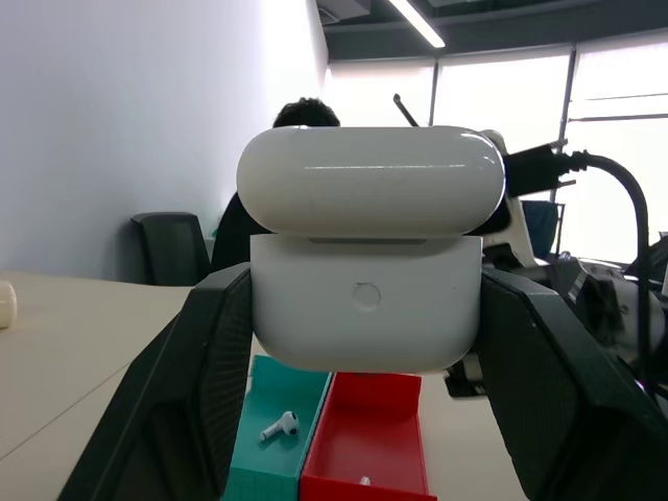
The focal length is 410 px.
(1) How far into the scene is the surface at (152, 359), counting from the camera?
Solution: 6.5 centimetres
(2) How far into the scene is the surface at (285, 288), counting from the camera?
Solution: 8.5 centimetres
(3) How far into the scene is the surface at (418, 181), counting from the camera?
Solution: 7.6 centimetres
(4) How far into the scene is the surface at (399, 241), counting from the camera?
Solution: 8.9 centimetres
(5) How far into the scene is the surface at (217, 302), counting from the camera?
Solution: 7.4 centimetres
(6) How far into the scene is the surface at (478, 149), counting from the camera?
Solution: 7.6 centimetres
